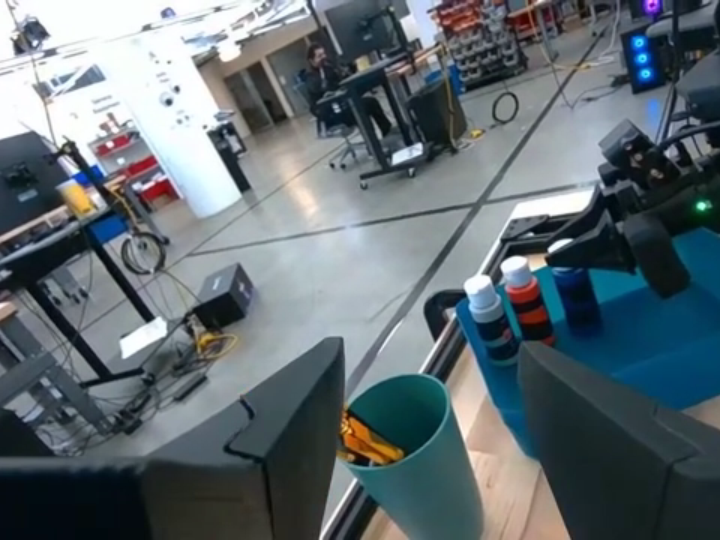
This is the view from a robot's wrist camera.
- Camera-to-point at (434, 182) range?
- 3.86 m.
- Camera-to-point at (458, 200) range?
- 3.33 m.
- Camera-to-point at (21, 327) range?
- 2.52 m.
